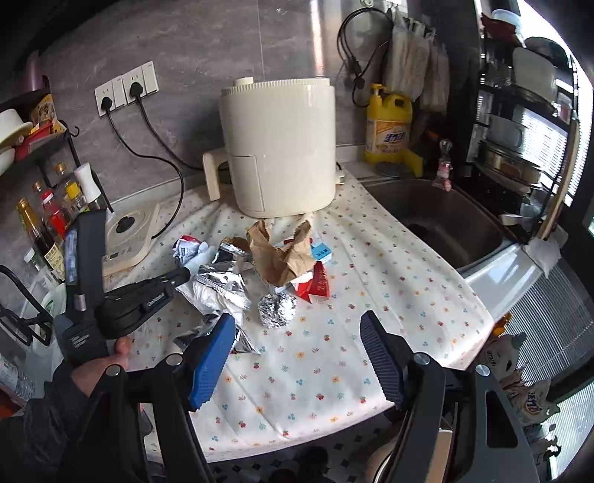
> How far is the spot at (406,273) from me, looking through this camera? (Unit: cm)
About 31cm.
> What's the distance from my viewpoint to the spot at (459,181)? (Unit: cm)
52cm, roughly.
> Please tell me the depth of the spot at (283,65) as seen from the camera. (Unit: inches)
The camera is 17in from the spot at (283,65).
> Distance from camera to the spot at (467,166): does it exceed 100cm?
no
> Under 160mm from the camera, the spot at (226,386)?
no
